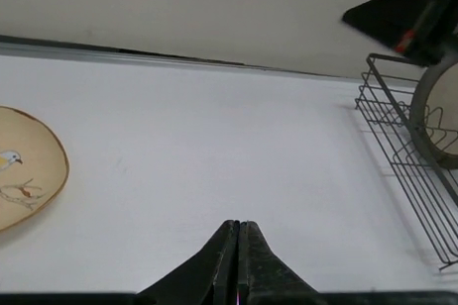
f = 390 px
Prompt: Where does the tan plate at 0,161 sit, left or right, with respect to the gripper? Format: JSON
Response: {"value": "left"}

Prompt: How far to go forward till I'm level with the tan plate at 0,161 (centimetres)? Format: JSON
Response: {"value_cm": 22.6}

